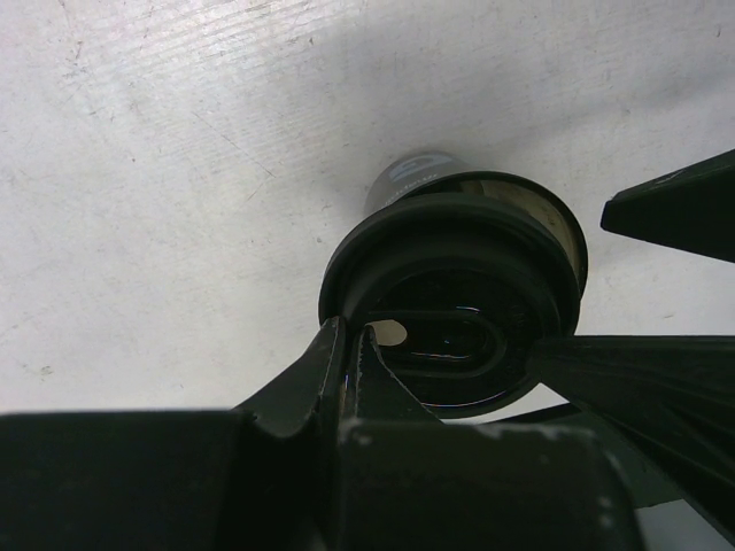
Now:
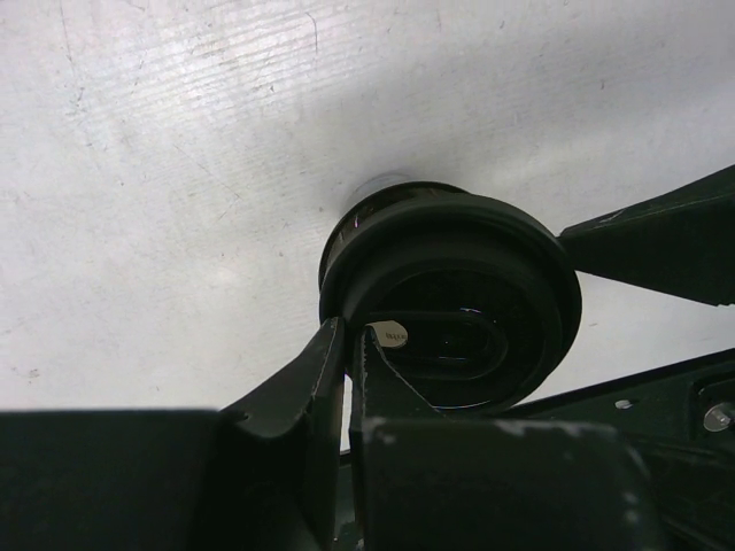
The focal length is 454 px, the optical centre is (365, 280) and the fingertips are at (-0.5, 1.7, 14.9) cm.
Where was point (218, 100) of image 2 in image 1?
[246, 56]
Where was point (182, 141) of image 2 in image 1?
[202, 108]
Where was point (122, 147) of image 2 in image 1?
[131, 116]
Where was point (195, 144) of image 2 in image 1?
[219, 111]
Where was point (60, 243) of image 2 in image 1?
[65, 230]
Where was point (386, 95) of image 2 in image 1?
[450, 48]
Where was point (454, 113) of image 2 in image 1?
[531, 70]
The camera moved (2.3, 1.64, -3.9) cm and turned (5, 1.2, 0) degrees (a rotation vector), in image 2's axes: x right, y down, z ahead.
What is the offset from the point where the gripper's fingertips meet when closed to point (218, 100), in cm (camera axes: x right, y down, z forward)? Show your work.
Match in image 1: (246, 56)
Lens distortion: small
Without the rotation = (246, 56) rotated by (-5, -1.2, 0) degrees = (240, 102)
Shift in x = 240 - 218 = 22 px
Pixels from centre = 240 - 365 = -125 px
Depth = (focal length * move right - pixels from centre * move ahead) / shift = (454 * 2.3 - (-125) * (-3.9)) / 22 = (1044.2 - 487.5) / 22 = 556.7 / 22 = 25.3 cm
Right of the camera ≈ -8.3 cm
Down from the camera ≈ -10.2 cm
From the fingertips = (right, down, depth) - fingertips = (-8.3, -10.2, 25.3) - (-0.5, 1.7, 14.9) = (-7.8, -11.9, 10.4) cm
Between the fingers? no
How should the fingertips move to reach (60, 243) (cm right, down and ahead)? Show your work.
Match in image 1: (65, 230)
Lens distortion: small
Without the rotation = (65, 230) rotated by (-5, -1.2, 0) degrees = (53, 269)
Shift in y = 269 - 243 = 26 px
Pixels from centre = 269 - 280 = -11 px
Depth = (focal length * move down - pixels from centre * move ahead) / shift = (454 * 1.64 - (-11) * (-3.9)) / 26 = (744.56 - 42.9) / 26 = 701.66 / 26 = 27.0 cm
Right of the camera ≈ -18.4 cm
Down from the camera ≈ -2.2 cm
From the fingertips = (right, down, depth) - fingertips = (-18.4, -2.2, 27.0) - (-0.5, 1.7, 14.9) = (-17.9, -3.9, 12.1) cm
Between the fingers? no
